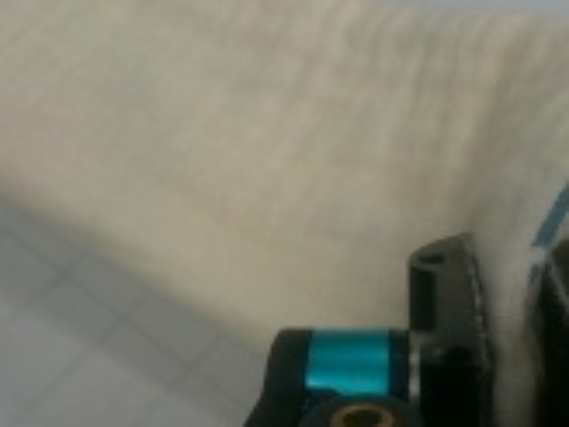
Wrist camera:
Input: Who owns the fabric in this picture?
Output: The photo can't tell me that.
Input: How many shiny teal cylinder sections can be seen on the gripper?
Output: Just one.
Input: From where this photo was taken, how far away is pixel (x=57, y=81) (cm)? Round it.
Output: 15 centimetres.
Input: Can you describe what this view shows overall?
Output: A blurry, cream-coloured cloth fills most of the view, with a pale grey surface marked by grid lines at the lower left. Black gripper parts with a shiny teal section stick up from the bottom, towards the right.
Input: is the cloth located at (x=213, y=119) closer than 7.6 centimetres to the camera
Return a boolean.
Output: False
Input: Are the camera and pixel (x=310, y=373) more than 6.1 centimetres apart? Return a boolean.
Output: True
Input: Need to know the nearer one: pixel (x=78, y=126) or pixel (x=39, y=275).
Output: Pixel (x=78, y=126).
